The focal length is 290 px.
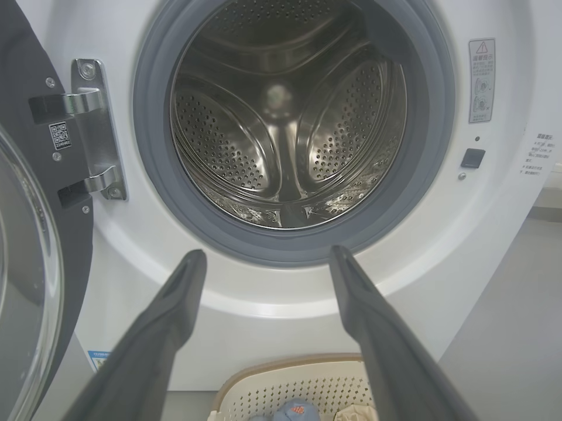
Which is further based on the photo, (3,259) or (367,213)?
(367,213)

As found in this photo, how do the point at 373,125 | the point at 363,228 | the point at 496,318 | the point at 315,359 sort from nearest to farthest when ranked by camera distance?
the point at 363,228 < the point at 315,359 < the point at 373,125 < the point at 496,318

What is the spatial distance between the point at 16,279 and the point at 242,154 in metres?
0.506

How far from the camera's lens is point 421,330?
1.440 feet

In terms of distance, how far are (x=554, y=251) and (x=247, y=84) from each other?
126.4 centimetres

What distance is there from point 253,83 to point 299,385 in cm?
56.5

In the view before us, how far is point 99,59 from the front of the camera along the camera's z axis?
26.1 centimetres

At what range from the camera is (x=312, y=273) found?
39.4cm

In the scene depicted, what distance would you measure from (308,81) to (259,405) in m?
0.598

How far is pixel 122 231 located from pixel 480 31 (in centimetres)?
42.9

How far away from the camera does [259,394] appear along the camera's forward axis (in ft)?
1.415

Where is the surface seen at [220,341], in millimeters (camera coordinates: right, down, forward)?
(-91, 197, 419)

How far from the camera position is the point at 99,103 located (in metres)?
0.270

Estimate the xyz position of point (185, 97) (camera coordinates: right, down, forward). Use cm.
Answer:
(-19.5, -22.9, 58.8)

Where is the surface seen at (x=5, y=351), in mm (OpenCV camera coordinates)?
(-186, 95, 178)

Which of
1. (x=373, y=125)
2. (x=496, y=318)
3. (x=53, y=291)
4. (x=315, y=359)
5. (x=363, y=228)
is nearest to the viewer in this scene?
(x=53, y=291)

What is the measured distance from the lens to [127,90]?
0.275 meters

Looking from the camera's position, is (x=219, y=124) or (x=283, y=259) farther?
(x=219, y=124)

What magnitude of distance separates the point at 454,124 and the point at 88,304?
0.497 meters

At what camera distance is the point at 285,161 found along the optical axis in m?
0.654

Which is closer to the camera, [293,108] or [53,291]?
[53,291]

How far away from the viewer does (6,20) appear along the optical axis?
182mm

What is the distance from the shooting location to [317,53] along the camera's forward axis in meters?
0.569
